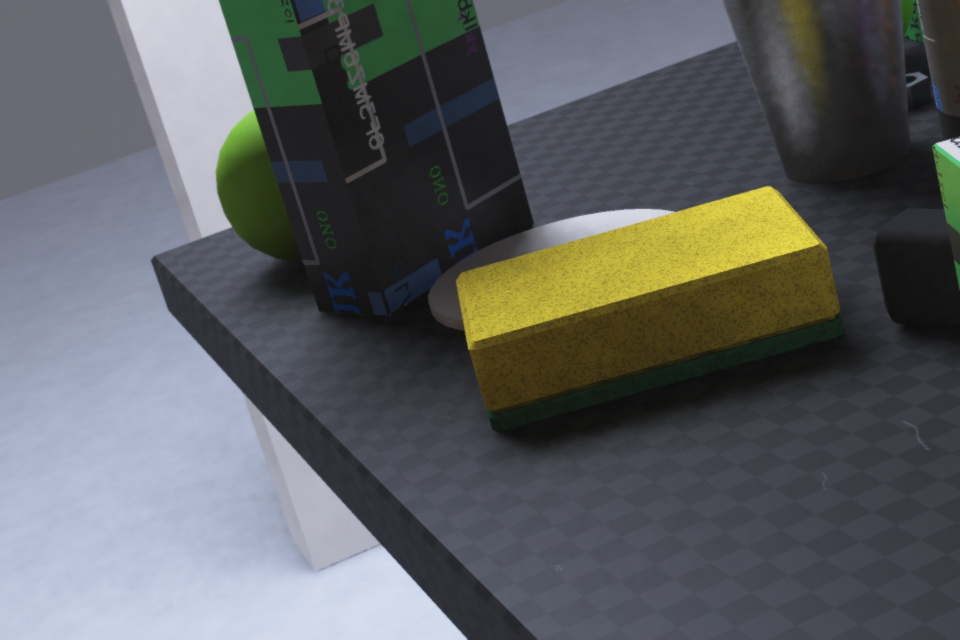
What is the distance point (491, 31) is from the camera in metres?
5.223

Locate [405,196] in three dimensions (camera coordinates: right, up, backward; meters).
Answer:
(-0.028, 0.046, -0.675)

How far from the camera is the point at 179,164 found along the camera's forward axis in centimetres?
208.3

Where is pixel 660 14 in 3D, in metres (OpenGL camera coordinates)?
(0.482, 0.815, -4.812)

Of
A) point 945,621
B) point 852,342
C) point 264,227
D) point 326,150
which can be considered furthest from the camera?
point 264,227

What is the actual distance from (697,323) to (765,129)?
25.1 centimetres

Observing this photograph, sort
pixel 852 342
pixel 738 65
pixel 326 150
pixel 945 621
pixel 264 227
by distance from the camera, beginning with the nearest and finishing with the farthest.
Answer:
pixel 945 621
pixel 852 342
pixel 326 150
pixel 264 227
pixel 738 65

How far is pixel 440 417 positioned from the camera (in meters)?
0.568

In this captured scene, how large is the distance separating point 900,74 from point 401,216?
193 mm

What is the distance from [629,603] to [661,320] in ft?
0.414

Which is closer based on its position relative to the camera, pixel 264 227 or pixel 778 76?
pixel 778 76

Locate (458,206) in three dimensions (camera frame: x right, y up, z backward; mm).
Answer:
(-8, 44, -696)

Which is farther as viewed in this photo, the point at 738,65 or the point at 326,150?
the point at 738,65

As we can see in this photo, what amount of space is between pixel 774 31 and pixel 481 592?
0.933 feet

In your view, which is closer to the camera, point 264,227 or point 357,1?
point 357,1

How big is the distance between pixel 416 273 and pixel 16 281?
3.494 metres

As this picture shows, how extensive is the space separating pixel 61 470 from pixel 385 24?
2.297m

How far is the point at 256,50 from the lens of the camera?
65.4 centimetres

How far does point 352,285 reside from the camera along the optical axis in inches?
26.66

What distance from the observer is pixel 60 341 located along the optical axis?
3503 millimetres

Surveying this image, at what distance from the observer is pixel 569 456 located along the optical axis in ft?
1.690

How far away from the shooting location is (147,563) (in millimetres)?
2431

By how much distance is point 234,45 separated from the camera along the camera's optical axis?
0.661 meters
